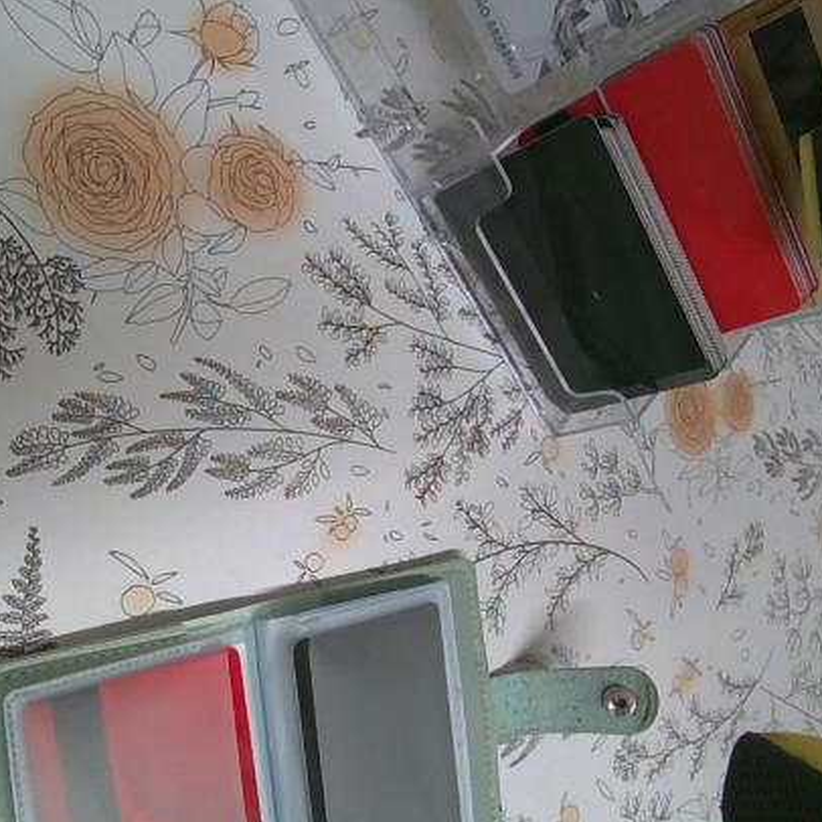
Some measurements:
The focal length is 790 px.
Along the gripper's pointing direction, the grey-green bifold card holder at column 337, row 721 lies ahead of the fingertips by 3.6 in.
